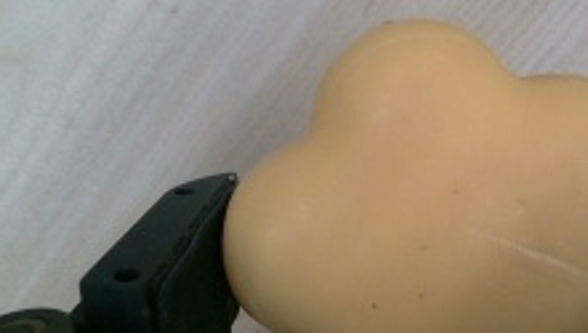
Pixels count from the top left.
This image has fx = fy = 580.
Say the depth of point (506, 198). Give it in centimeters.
7.4 centimeters
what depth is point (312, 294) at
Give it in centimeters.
7.8 centimeters
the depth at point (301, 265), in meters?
0.078 meters
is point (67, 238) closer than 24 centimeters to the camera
Yes
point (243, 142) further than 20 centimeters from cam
No
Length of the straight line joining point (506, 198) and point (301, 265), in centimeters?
2.9 centimeters
